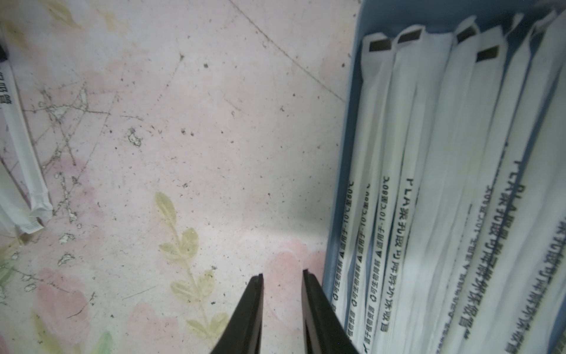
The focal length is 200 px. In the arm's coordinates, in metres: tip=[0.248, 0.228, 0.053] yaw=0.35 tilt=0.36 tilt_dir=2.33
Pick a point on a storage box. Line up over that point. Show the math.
Storage box: at (342, 159)
Spot straight below the gripper: (290, 245)
Gap right in the image ≈ 0.030 m
Gap up in the image ≈ 0.056 m
Image right, in the arm's axes = (cos(yaw), sin(yaw)) = (cos(0.35), sin(0.35)) = (0.939, 0.343)
Image up, in the arm's axes = (-sin(yaw), cos(yaw)) = (-0.343, 0.939)
Move = gap right * image right + gap up * image up = 0.030 * (0.939, 0.343) + 0.056 * (-0.343, 0.939) = (0.009, 0.063) m
Goal = tip + move = (0.248, 0.228) + (0.009, 0.063) = (0.257, 0.291) m
Length of the move = sqrt(0.009^2 + 0.063^2) = 0.064 m
Lined up already (within 0.02 m)? 0.064 >= 0.02, so no
